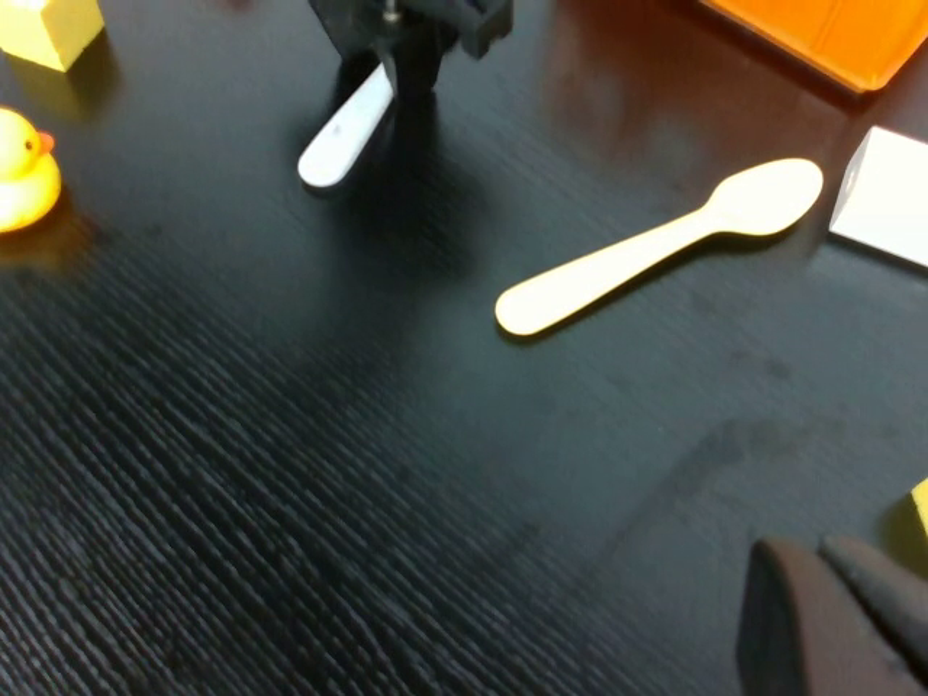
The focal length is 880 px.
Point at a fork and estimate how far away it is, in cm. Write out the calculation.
Pixel: (345, 132)
Endpoints: (334, 115), (368, 142)
Apparent span = sqrt((368 - 334)^2 + (142 - 115)^2) = 43 px
Physical span: about 2.1 cm
Depth = focal length * physical span / apparent span = 880 * 2.1 / 43 = 43.0 cm
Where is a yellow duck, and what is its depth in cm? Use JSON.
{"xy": [23, 174], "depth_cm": 35.7}
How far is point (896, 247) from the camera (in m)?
0.397
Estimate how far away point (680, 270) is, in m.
0.392
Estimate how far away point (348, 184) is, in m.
0.400
